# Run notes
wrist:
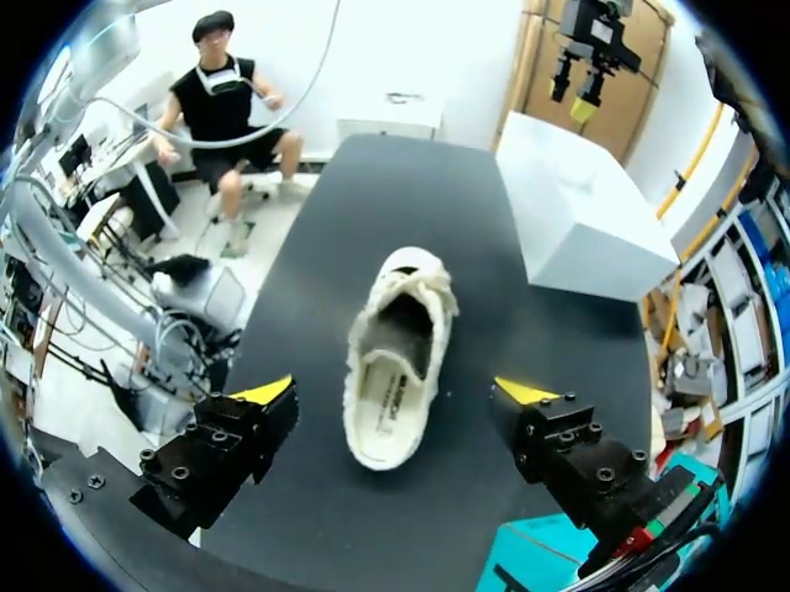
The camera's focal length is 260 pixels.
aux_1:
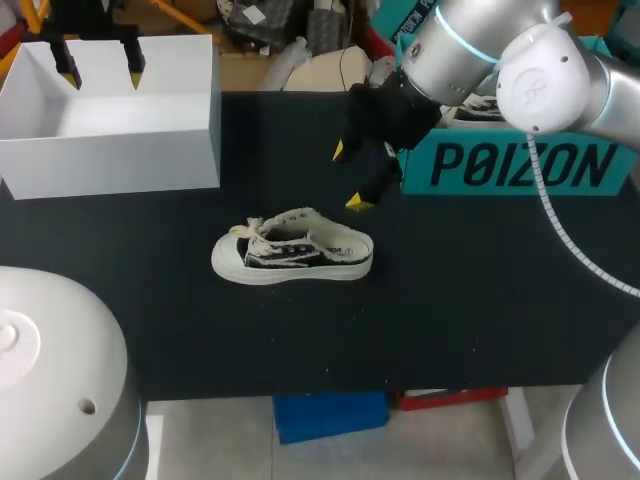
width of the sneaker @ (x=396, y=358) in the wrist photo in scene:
8.2cm
